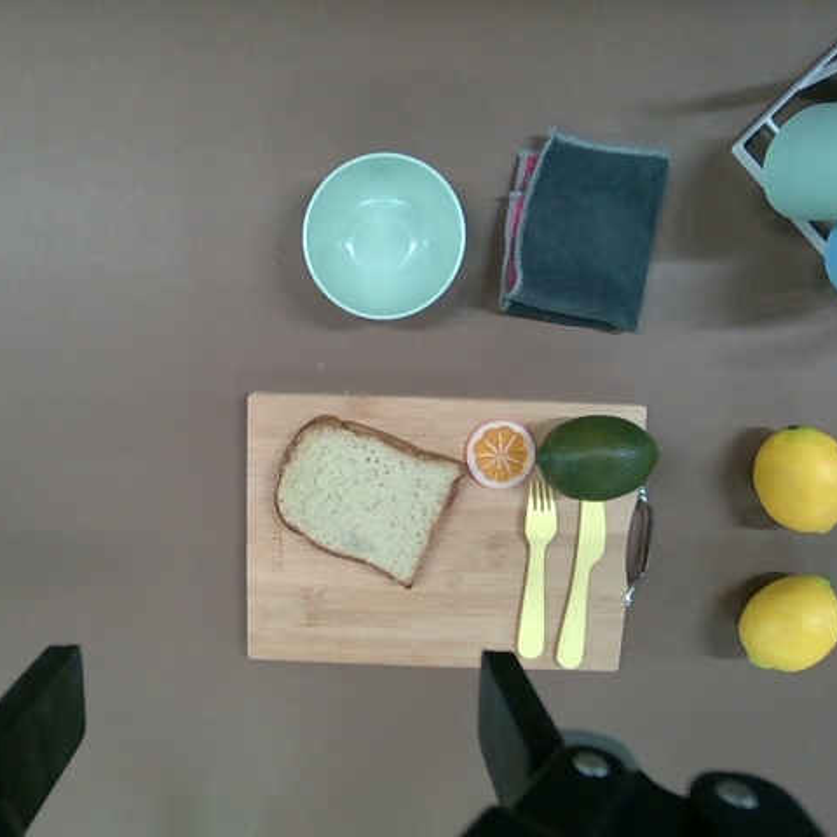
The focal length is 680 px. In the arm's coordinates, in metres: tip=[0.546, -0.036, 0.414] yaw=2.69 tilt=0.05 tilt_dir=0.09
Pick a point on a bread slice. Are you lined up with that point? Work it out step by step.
Bread slice: pixel (368, 496)
Where the gripper would land: (334, 426)
Gap right in the image ≈ 0.028 m
Gap up in the image ≈ -0.058 m
Image right, in the arm's axes = (cos(yaw), sin(yaw)) = (cos(2.69), sin(2.69)) = (-0.900, 0.436)
Image up, in the arm's axes = (-sin(yaw), cos(yaw)) = (-0.436, -0.900)
Move = gap right · image right + gap up · image up = 0.028 · (-0.900, 0.436) + (-0.058) · (-0.436, -0.900) = (0.000, 0.064) m
New position = tip + move = (0.546, -0.036) + (0.000, 0.064) = (0.546, 0.028) m
Length of the move = √(0.000² + 0.064²) = 0.064 m
Lined up (within 0.02 m)? 0.064 ≥ 0.02, so no
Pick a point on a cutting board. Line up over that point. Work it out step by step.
Cutting board: pixel (318, 605)
Where the gripper would land: (334, 426)
Gap right in the image ≈ -0.016 m
Gap up in the image ≈ -0.161 m
Image right, in the arm's axes = (cos(yaw), sin(yaw)) = (cos(2.69), sin(2.69)) = (-0.900, 0.436)
Image up, in the arm's axes = (-sin(yaw), cos(yaw)) = (-0.436, -0.900)
Move = gap right · image right + gap up · image up = -0.016 · (-0.900, 0.436) + (-0.161) · (-0.436, -0.900) = (0.085, 0.138) m
New position = tip + move = (0.546, -0.036) + (0.085, 0.138) = (0.631, 0.102) m
Length of the move = √(0.085² + 0.138²) = 0.162 m
Lined up before the move (within 0.02 m)? 0.162 ≥ 0.02, so no
